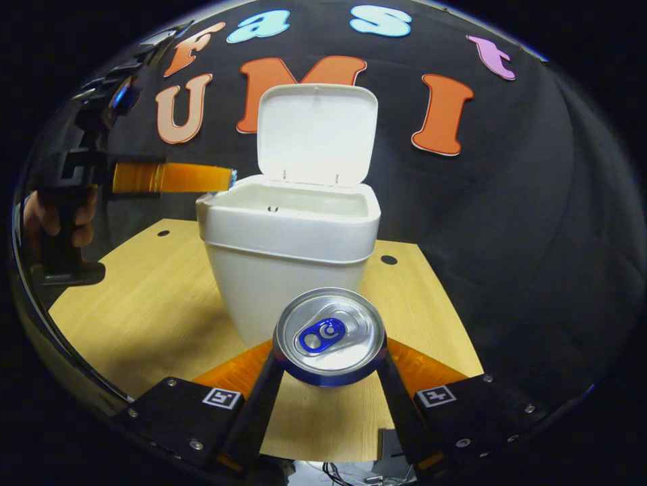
| can in frame | True. |
| sensor-to-spot at 439,328 distance | 0.396 m. |
| viewer distance to the table @ 149,304 | 0.371 m. |
| spatial distance the spot at 316,148 to the spot at 178,269 | 0.511 m. |
